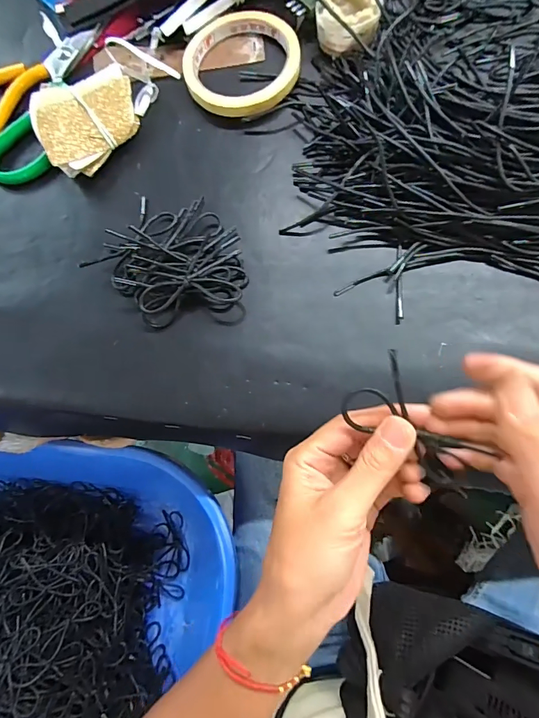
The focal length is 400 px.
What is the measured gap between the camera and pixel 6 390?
0.998 ft

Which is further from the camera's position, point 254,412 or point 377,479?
point 254,412

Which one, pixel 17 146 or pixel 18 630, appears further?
pixel 18 630

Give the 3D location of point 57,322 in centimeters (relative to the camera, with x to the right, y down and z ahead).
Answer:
(-16.3, -2.8, 30.8)

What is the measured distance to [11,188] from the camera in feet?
1.10

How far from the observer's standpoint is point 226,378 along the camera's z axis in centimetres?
29.0

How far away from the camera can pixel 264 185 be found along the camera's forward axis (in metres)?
0.31

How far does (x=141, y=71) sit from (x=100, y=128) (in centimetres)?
7.3

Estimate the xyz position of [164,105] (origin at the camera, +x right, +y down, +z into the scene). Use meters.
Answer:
(-0.088, -0.211, 0.332)

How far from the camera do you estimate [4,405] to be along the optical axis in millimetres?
312

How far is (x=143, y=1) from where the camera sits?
34.2 centimetres

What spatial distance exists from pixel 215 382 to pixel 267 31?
0.968 ft

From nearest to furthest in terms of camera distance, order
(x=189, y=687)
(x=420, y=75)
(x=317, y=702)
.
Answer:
(x=189, y=687), (x=420, y=75), (x=317, y=702)

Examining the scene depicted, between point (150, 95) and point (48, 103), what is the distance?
78mm

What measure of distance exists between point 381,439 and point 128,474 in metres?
0.42

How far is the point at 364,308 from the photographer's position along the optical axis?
28.8 cm

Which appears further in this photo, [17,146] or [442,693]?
[17,146]

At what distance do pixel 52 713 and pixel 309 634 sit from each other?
1.379 ft

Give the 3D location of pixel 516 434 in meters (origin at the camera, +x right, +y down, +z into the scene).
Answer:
(0.109, 0.034, 0.176)

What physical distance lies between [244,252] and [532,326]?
21.0cm

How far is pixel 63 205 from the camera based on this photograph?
33.3cm

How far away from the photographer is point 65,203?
13.06 inches

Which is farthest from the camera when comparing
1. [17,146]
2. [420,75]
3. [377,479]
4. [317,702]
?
[17,146]
